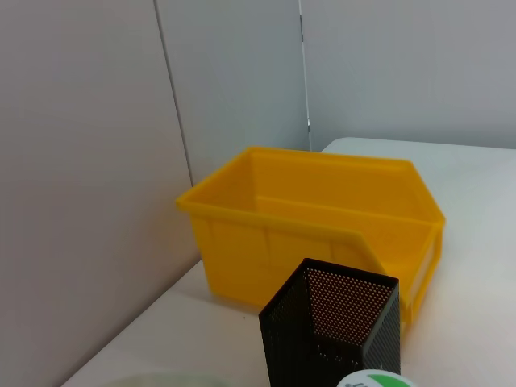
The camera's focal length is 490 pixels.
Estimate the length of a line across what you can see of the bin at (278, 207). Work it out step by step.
True size: about 24.3 cm
Opposite edges: (190, 218), (440, 246)
Size in the image = sqrt((440 - 190)^2 + (246 - 218)^2) = 252 px
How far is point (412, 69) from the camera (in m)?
0.80
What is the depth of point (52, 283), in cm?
41.9
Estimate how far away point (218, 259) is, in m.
0.48
